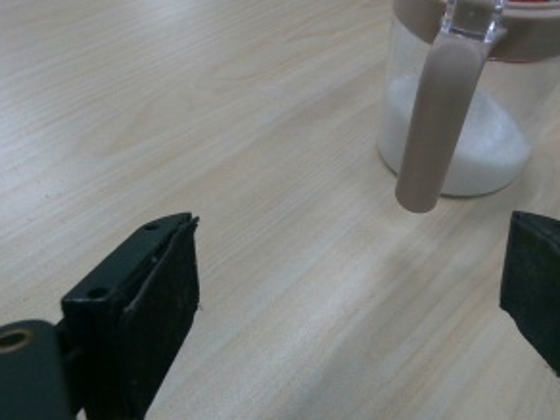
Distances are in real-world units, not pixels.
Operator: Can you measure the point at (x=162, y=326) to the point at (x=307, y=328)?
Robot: 9.4 centimeters
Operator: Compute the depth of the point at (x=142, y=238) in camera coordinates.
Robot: 8.7 centimeters
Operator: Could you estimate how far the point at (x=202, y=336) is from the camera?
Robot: 16.7 centimeters
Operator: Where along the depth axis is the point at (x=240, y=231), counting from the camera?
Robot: 20.0 centimeters
